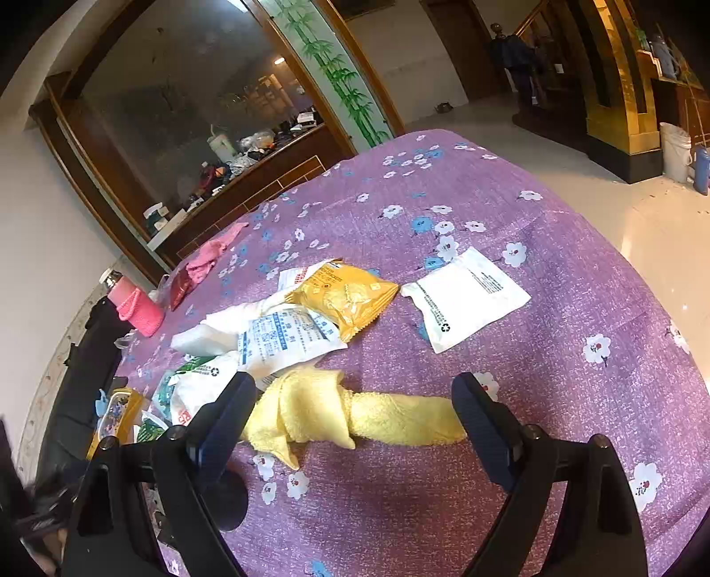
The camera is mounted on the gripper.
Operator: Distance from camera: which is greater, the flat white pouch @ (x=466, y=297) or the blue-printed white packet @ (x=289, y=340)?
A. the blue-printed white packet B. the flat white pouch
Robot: A
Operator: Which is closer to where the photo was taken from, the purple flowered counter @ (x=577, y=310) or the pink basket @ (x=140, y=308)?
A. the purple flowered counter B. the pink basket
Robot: A
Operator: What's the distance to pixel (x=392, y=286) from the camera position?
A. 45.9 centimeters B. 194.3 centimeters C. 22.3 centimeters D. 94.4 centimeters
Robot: C
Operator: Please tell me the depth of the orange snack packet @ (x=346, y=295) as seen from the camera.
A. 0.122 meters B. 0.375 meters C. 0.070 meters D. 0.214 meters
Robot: D
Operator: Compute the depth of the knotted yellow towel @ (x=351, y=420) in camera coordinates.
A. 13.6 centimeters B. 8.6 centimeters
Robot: A
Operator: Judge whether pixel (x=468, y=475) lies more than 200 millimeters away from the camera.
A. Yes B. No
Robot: B
